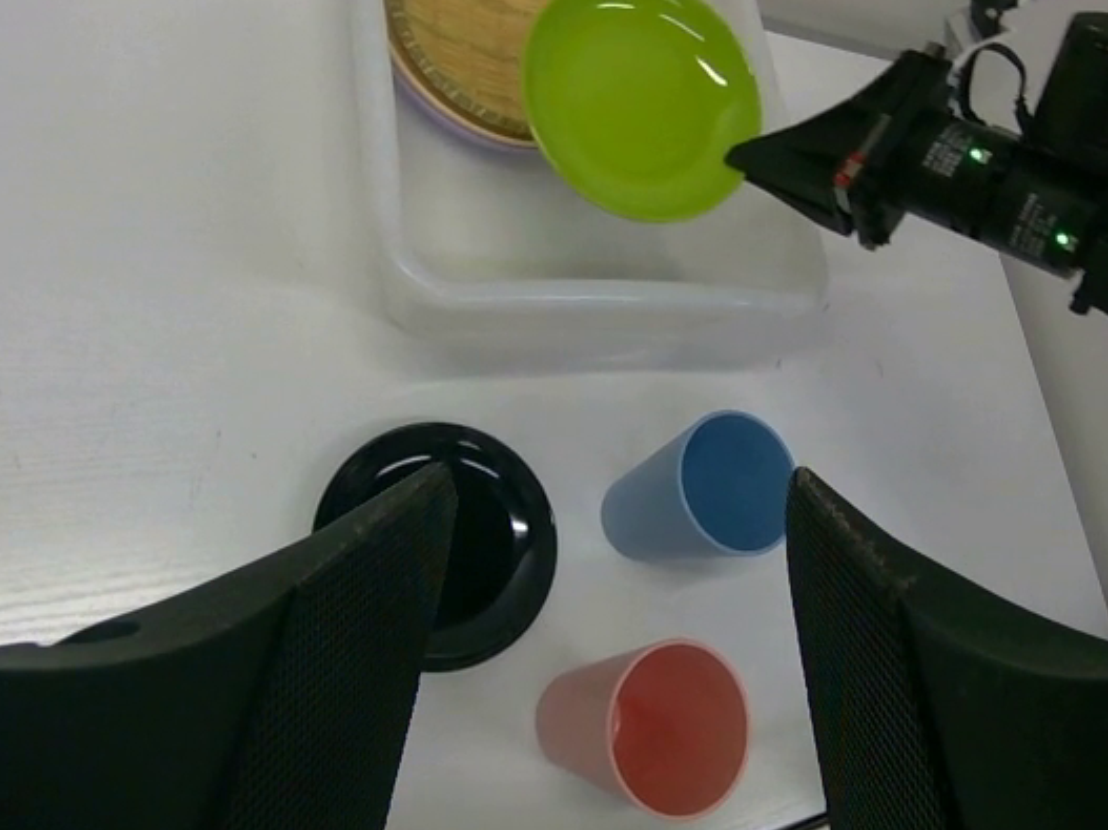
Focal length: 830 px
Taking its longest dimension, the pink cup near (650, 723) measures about 11.8cm.
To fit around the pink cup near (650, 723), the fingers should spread 8.3cm.
